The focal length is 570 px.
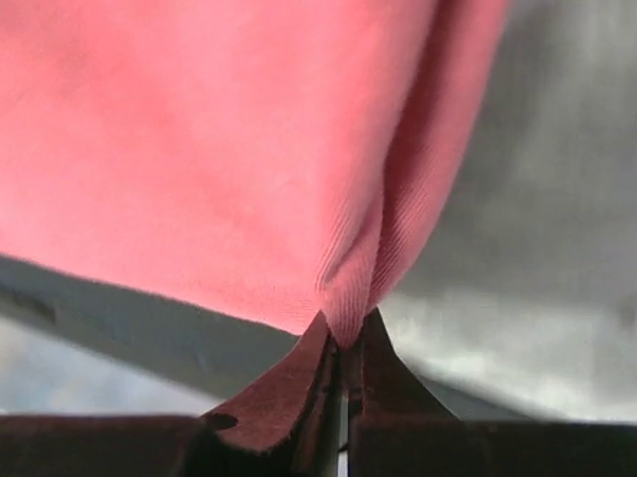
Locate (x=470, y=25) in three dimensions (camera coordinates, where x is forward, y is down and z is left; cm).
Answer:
(8.4, -3.2, -2.3)

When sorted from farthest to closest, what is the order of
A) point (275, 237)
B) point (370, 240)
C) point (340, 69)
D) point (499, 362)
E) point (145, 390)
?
1. point (145, 390)
2. point (499, 362)
3. point (275, 237)
4. point (370, 240)
5. point (340, 69)

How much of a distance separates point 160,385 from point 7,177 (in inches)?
7.49

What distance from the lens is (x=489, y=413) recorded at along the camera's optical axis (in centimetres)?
20.3

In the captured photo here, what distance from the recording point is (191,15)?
99mm

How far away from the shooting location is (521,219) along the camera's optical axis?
11.9 centimetres

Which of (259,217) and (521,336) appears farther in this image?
(521,336)

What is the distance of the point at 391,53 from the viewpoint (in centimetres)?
8.9

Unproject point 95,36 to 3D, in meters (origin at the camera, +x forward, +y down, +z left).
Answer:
(0.112, -0.039, 0.042)

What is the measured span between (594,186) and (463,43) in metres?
0.041

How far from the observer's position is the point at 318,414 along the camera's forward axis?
79 mm

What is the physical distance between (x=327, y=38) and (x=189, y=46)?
29 mm

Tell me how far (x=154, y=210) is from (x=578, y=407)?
0.145 metres

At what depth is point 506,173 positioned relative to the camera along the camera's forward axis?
0.111 meters

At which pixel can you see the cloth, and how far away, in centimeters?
(187, 91), 11.4 centimeters

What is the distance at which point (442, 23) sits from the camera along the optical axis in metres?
0.085

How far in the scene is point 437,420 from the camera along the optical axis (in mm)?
33

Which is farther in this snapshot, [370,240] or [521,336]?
[521,336]
